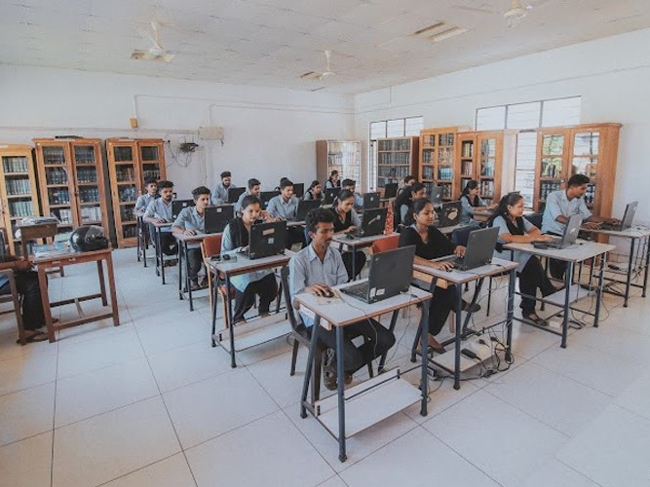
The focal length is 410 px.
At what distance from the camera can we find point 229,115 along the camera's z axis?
28.9 ft

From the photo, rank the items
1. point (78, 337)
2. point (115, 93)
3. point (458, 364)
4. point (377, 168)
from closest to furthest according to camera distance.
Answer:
1. point (458, 364)
2. point (78, 337)
3. point (115, 93)
4. point (377, 168)

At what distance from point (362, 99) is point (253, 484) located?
381 inches

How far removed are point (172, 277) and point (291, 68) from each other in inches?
166

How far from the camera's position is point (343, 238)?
175 inches

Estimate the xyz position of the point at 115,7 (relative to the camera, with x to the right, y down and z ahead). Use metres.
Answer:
(-2.18, -2.46, 4.25)

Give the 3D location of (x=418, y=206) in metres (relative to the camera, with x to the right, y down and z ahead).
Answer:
(0.75, -0.29, 3.27)

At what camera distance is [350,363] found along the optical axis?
2437mm

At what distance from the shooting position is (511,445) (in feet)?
7.38

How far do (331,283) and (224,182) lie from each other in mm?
5531

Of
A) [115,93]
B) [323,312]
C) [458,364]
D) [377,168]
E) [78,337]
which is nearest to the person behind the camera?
[323,312]

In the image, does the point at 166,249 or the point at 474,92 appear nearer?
the point at 166,249

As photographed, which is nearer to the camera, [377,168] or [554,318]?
[554,318]

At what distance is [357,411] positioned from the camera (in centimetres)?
234

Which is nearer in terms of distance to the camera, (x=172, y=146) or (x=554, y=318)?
(x=554, y=318)

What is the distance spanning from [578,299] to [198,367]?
11.4 feet

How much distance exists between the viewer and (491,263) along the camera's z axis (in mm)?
3104

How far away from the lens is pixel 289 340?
357 centimetres

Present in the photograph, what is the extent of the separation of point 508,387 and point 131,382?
106 inches

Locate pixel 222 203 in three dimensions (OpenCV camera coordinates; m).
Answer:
(-1.93, -0.76, 7.70)

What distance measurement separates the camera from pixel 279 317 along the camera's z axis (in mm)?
3582

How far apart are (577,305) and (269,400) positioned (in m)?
3.49

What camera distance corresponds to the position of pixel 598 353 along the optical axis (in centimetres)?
328
